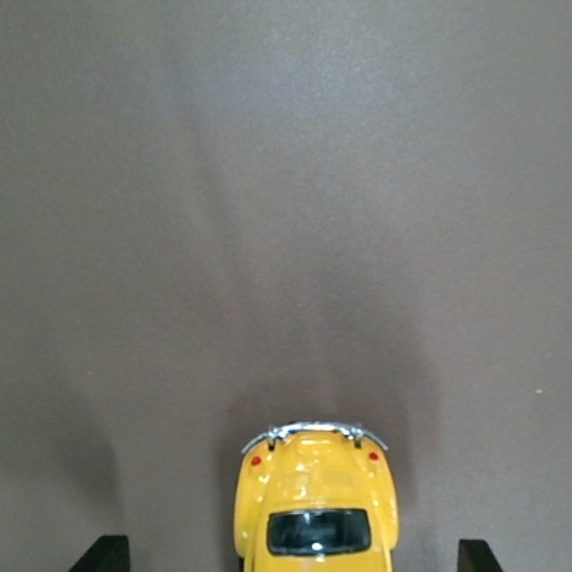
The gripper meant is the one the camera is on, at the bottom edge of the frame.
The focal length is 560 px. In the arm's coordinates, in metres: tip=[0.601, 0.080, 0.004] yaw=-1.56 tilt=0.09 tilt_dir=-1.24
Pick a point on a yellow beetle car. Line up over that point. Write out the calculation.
Yellow beetle car: pixel (314, 519)
Going straight down, the gripper lands at: (298, 552)
Gap right in the picture ≈ 0.004 m
Gap up in the picture ≈ 0.018 m
Picture right, in the arm's axes = (cos(yaw), sin(yaw)) = (cos(-1.56), sin(-1.56)) = (0.011, -1.000)
Picture up, in the arm's axes = (-sin(yaw), cos(yaw)) = (1.000, 0.011)
Move = gap right × picture right + gap up × picture up = 0.004 × (0.011, -1.000) + 0.018 × (1.000, 0.011) = (0.018, -0.004) m
Goal = tip + move = (0.601, 0.080) + (0.018, -0.004) = (0.619, 0.076) m
Length of the move = √(0.018² + (-0.004)²) = 0.018 m
Lined up before moving (within 0.02 m)? 0.018 < 0.02, so yes
